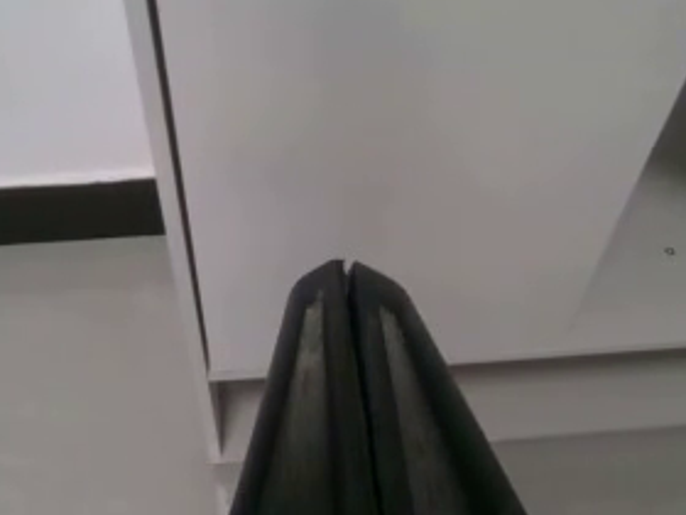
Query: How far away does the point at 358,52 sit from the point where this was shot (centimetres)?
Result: Approximately 31.3 centimetres.
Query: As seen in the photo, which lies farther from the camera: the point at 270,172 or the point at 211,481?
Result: The point at 211,481 is further away.
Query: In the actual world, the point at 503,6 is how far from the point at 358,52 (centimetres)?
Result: That's roughly 5.5 centimetres.
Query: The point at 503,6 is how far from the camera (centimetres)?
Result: About 30.9 centimetres.
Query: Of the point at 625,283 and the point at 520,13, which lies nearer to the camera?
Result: The point at 520,13, by the look of it.
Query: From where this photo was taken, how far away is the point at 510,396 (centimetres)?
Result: It's about 59.1 centimetres away.
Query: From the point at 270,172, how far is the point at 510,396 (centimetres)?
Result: They're about 31.7 centimetres apart.
